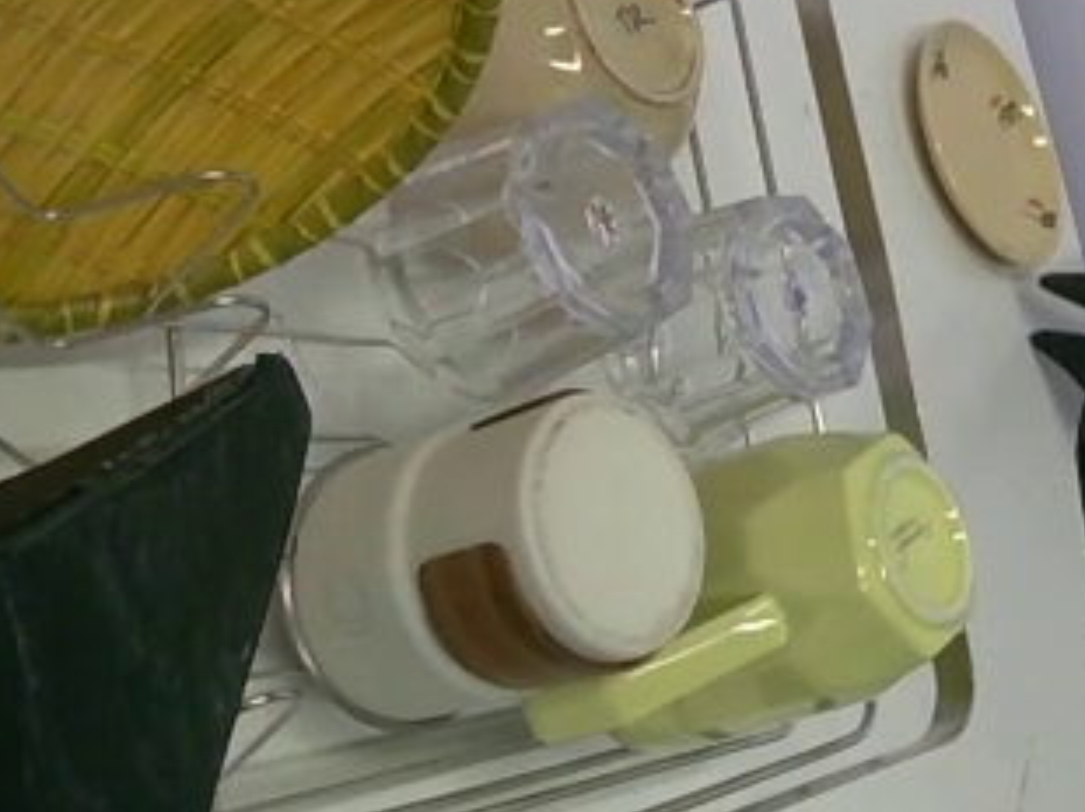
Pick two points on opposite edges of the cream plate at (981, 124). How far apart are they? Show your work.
Physical span ≈ 15.2 cm
Edges: (947, 22), (1028, 264)
Apparent span = √((1028 - 947)² + (264 - 22)²) = 255 px
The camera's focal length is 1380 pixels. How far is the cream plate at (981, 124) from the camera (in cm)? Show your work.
Distance = focal length × physical span / apparent span = 1380 × 15.2 / 255 = 82.3 cm
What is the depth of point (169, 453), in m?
0.12
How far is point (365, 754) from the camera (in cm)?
38.2
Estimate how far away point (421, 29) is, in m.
0.31
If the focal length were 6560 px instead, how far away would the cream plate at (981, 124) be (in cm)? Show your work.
Distance = focal length × physical span / apparent span = 6560 × 15.2 / 255 = 391.0 cm
